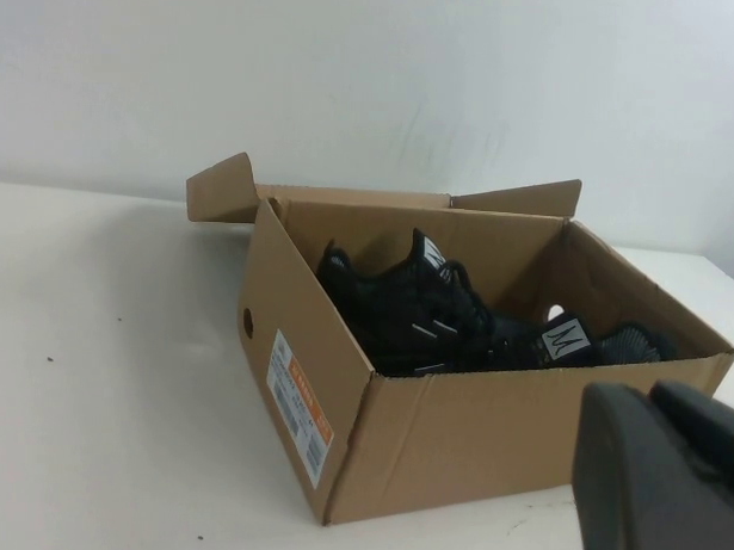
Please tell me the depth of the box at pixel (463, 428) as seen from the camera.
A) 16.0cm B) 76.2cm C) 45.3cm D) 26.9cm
C)

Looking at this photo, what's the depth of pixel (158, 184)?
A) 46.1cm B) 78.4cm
B)

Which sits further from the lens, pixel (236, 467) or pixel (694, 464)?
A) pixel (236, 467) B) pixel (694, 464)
A)

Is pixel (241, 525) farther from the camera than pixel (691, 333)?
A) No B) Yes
A)

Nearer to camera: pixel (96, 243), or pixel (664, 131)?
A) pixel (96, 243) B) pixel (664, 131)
A)

